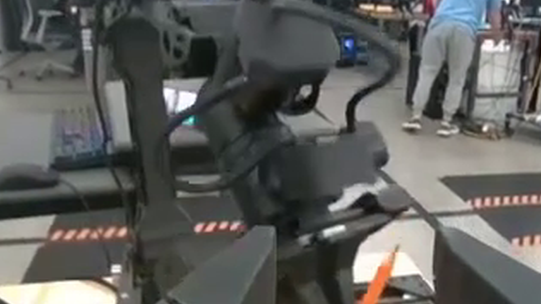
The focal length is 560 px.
camera proximity the spot at pixel 394,139 vs the spot at pixel 241,126 - the spot at pixel 241,126
depth of the spot at pixel 100,164 - 1.15 m
closest between the spot at pixel 16,261 and the spot at pixel 474,164 - the spot at pixel 16,261
farther target (the spot at pixel 468,23, the spot at pixel 394,102) - the spot at pixel 394,102
the spot at pixel 394,139 / the spot at pixel 16,261 distance - 3.03 m
distance from the spot at pixel 468,23 to the spot at pixel 100,164 - 3.92 m
